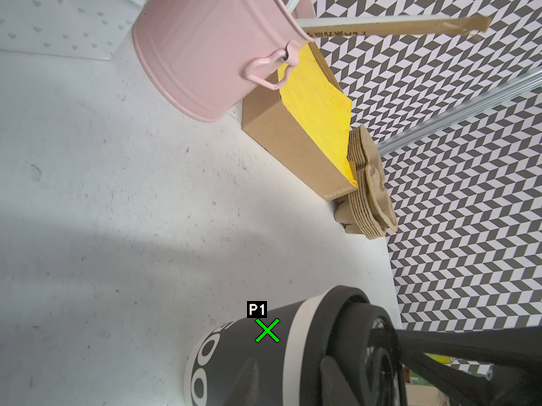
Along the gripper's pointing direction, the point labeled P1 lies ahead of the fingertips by 1.1 inches.
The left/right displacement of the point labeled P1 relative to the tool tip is 0.3 inches to the left.
